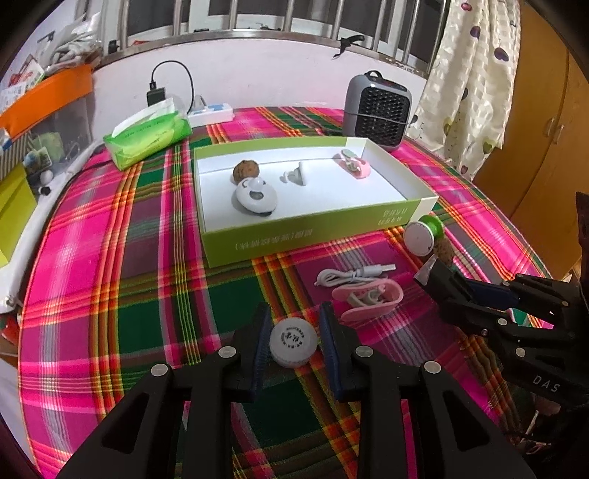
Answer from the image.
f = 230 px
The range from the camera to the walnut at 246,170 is 21.8 cm.
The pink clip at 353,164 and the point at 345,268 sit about 15.7 cm from each other.
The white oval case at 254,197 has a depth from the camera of 19.4 cm.
